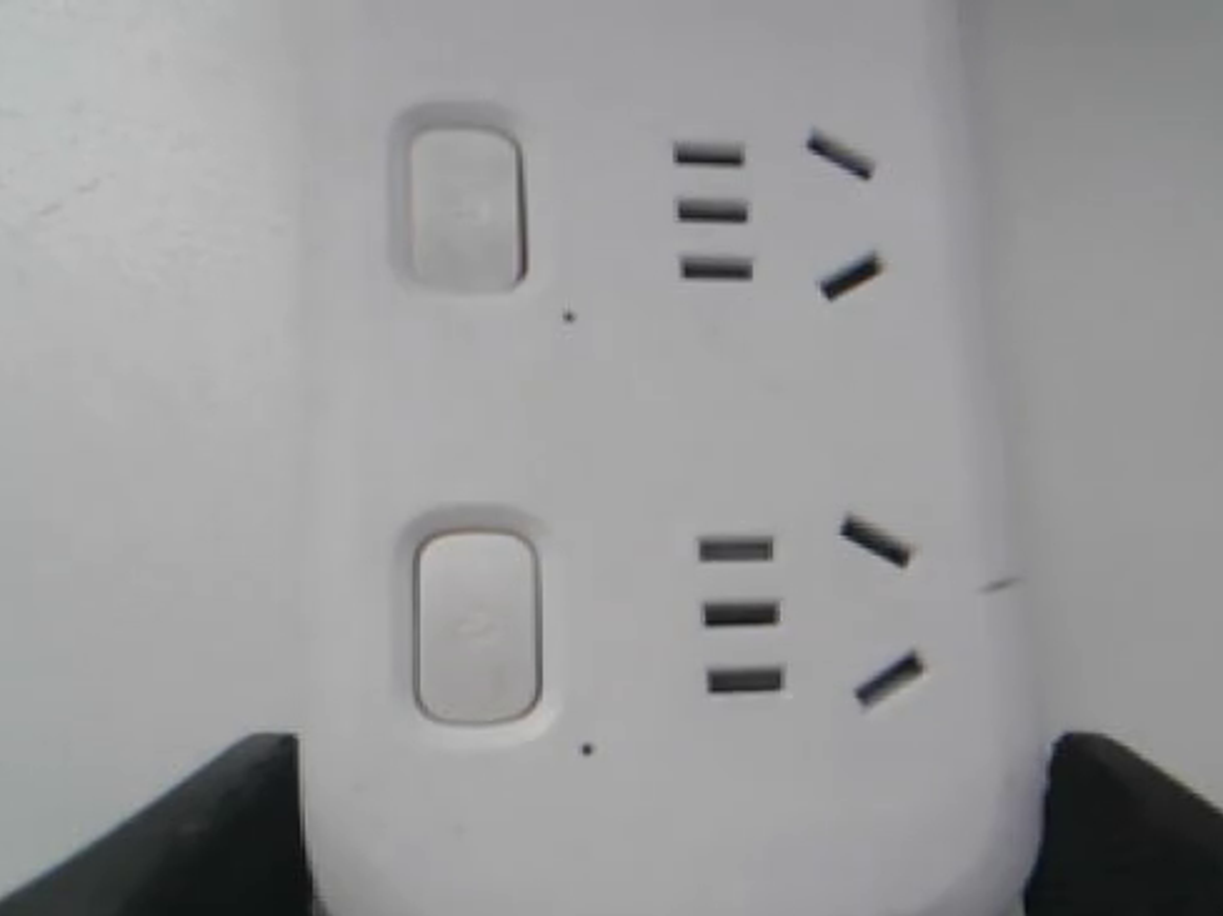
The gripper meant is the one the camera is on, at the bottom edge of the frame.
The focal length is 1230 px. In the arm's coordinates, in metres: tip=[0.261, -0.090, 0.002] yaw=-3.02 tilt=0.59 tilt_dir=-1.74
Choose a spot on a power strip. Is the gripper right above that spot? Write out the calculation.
Power strip: at (674, 829)
Spot straight below the gripper: (685, 873)
Offset right in the image ≈ -0.003 m
Offset up in the image ≈ 0.004 m
Image right, in the arm's axes = (cos(yaw), sin(yaw)) = (cos(-3.02), sin(-3.02)) = (-0.993, -0.121)
Image up, in the arm's axes = (-sin(yaw), cos(yaw)) = (0.121, -0.993)
Move = offset right · image right + offset up · image up = -0.003 · (-0.993, -0.121) + 0.004 · (0.121, -0.993) = (0.003, -0.004) m
Target = tip + move = (0.261, -0.090) + (0.003, -0.004) = (0.264, -0.094) m
Distance to move = √(0.003² + (-0.004)²) = 0.005 m
Lined up (within 0.02 m)? 0.005 < 0.02, so yes
